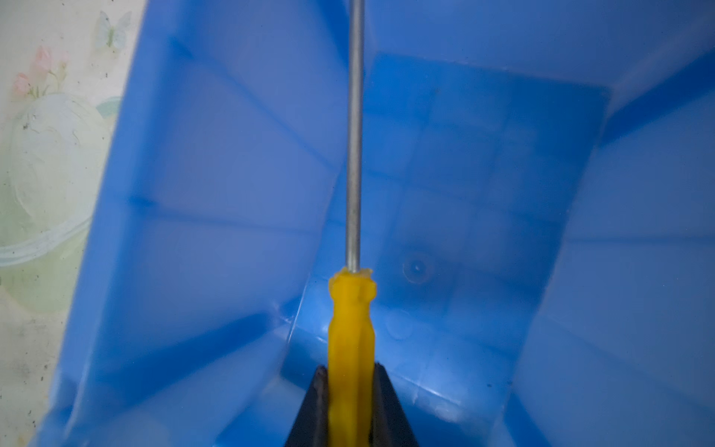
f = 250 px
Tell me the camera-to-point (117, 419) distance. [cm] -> Around 6.9 cm.
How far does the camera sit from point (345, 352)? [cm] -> Around 8.2 cm.
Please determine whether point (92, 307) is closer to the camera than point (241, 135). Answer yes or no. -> Yes.
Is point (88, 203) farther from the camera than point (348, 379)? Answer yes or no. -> Yes.
